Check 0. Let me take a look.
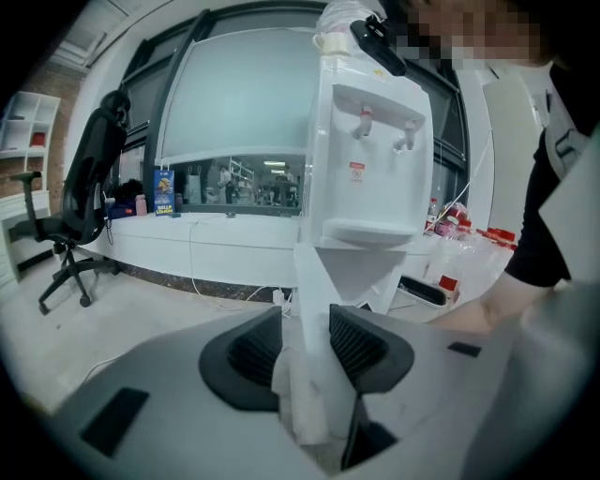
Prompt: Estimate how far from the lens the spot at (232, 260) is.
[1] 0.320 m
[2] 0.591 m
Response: 2

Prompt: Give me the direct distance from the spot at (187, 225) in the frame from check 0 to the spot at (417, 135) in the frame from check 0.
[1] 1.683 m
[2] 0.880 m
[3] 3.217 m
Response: 2

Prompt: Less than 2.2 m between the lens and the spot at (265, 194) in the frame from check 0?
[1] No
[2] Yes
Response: 2

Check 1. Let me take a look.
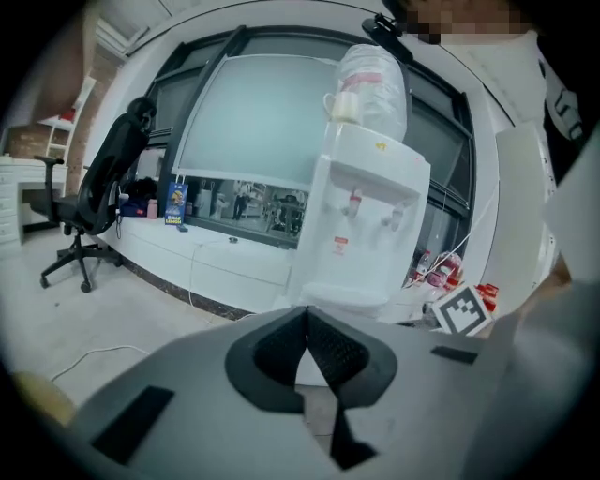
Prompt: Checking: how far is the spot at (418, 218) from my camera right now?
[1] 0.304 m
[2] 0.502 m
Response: 1

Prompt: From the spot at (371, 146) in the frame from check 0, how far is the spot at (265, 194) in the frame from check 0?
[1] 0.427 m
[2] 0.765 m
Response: 2

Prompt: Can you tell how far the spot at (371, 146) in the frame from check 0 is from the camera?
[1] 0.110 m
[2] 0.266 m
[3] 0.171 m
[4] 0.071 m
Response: 2

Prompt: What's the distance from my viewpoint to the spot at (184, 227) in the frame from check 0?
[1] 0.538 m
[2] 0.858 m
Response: 1

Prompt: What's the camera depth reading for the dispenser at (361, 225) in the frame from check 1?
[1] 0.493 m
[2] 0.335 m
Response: 2

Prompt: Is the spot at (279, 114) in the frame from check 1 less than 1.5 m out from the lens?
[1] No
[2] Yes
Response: 2

